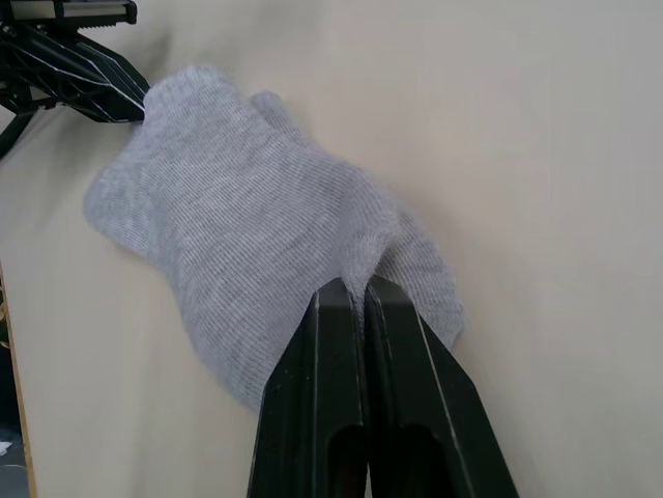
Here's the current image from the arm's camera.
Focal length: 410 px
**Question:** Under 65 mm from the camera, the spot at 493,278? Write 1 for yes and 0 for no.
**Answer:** 0

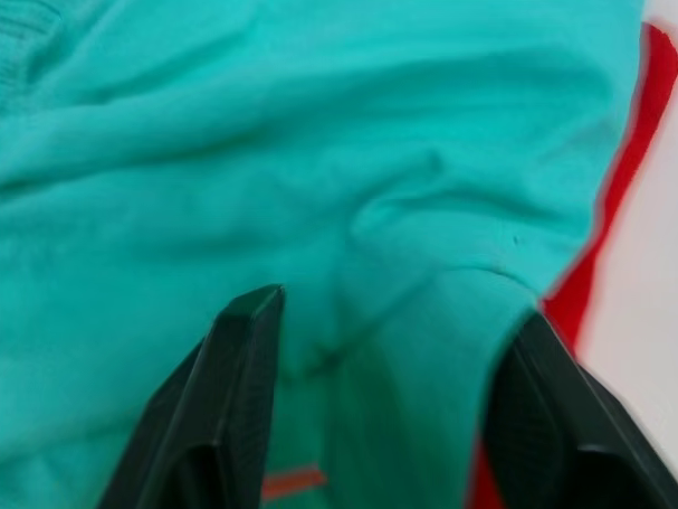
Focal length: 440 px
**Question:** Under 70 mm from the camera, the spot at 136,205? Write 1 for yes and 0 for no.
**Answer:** 0

